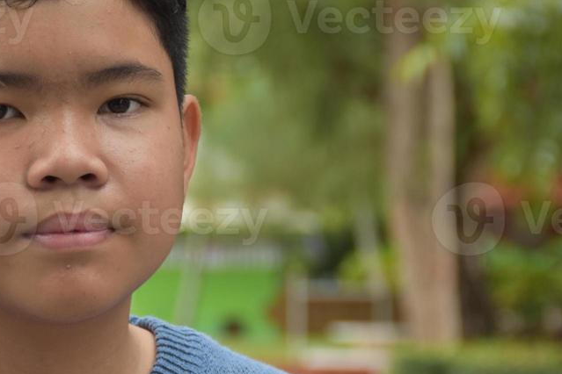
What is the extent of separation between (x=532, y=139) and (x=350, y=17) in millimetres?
3853

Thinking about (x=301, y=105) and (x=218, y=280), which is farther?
(x=218, y=280)

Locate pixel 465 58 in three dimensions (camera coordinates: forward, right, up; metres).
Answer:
(11.97, 1.42, 0.99)

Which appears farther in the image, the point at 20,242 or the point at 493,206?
the point at 493,206

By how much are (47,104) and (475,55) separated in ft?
25.9

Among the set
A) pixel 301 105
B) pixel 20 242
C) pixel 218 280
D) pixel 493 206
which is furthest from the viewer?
pixel 218 280

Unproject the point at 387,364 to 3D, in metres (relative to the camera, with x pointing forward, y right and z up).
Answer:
(11.15, 0.77, -1.29)

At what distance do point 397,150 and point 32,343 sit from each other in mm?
10405

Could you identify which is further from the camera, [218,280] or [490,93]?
[218,280]

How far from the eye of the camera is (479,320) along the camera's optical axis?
1539 cm

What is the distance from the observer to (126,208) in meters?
1.40

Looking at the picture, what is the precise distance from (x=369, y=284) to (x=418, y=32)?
1291cm

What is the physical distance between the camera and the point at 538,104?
9012mm

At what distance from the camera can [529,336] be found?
1546 cm

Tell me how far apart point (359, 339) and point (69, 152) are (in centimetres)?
1825

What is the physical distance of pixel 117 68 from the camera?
1.40m

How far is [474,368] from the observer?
31.0 feet

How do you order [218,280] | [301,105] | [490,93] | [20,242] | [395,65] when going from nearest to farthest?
[20,242]
[490,93]
[395,65]
[301,105]
[218,280]

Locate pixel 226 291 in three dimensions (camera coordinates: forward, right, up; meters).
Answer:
(23.86, -0.84, -1.61)

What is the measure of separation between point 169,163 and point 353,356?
521 inches

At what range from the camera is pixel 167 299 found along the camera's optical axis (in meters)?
22.4

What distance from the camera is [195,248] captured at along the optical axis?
842 inches

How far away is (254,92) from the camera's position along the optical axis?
810 inches
